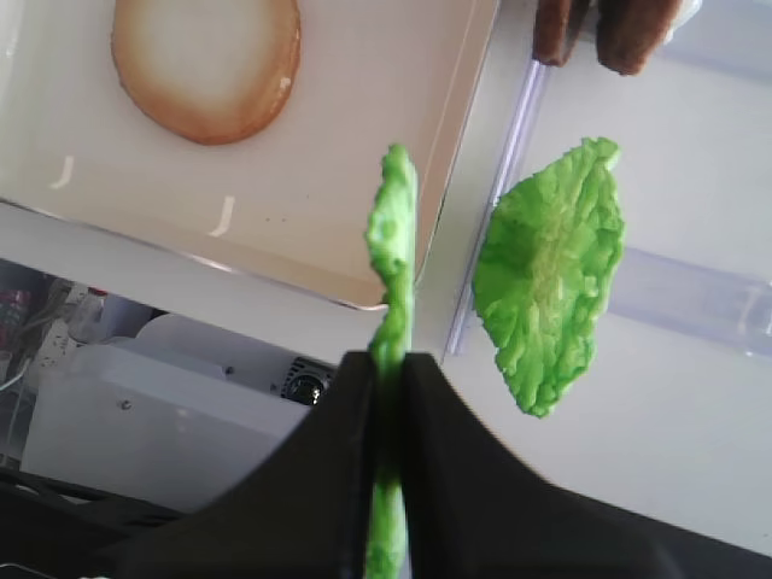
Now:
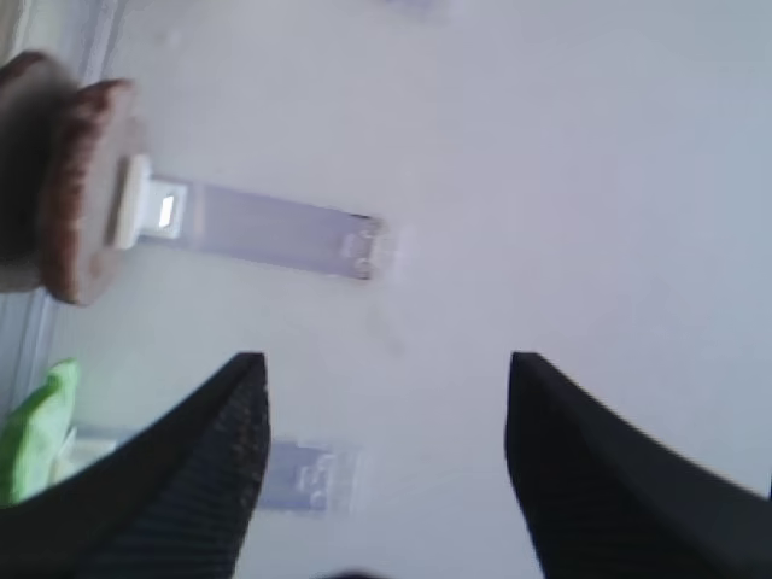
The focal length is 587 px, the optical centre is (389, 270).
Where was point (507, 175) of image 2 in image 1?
out of view
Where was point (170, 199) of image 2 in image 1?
out of view
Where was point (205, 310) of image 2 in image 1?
[686, 123]
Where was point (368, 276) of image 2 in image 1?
out of view
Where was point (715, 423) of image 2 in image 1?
out of view
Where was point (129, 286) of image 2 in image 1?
[612, 89]
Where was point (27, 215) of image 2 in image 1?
out of view
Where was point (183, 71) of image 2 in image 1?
out of view
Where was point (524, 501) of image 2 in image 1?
on the gripper
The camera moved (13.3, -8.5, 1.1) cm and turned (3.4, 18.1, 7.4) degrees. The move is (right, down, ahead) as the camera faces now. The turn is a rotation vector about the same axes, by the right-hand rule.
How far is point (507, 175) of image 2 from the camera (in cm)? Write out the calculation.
In image 1: out of view, so can't triangulate
Depth by eye: about 33.4 cm
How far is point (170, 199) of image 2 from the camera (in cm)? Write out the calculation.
In image 1: out of view, so can't triangulate
Depth by eye: about 27.5 cm
